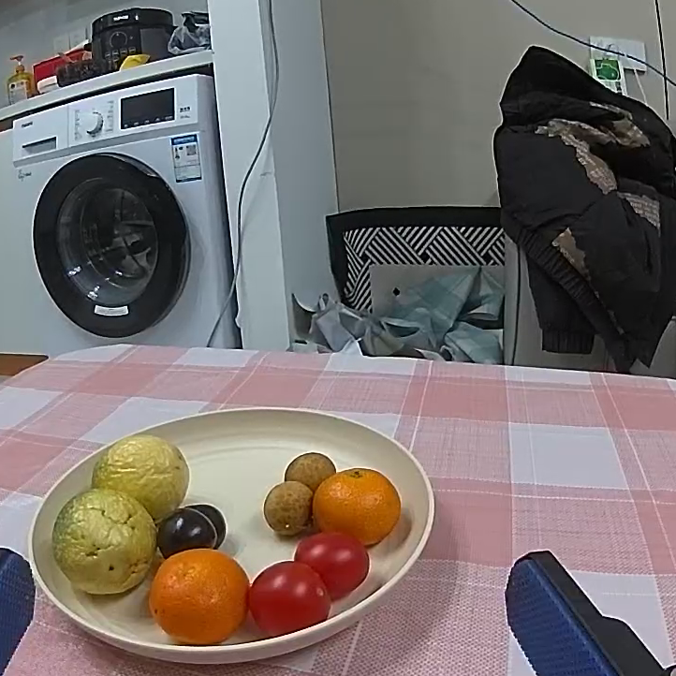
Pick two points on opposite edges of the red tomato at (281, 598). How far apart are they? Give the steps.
Physical size ≈ 3.0 cm
Opposite edges: (249, 609), (324, 584)
Apparent size = √((324 - 249)² + (609 - 584)²) = 79 px
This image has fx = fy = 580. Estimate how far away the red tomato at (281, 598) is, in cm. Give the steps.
Distance from the camera = focal length × physical size / apparent size = 580 × 3.0 / 79 = 22.0 cm
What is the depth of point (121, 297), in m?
1.41
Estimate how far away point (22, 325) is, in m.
1.70
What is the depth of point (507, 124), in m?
0.91
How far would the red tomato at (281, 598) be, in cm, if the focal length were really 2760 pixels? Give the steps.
Distance from the camera = focal length × physical size / apparent size = 2760 × 3.0 / 79 = 104.8 cm
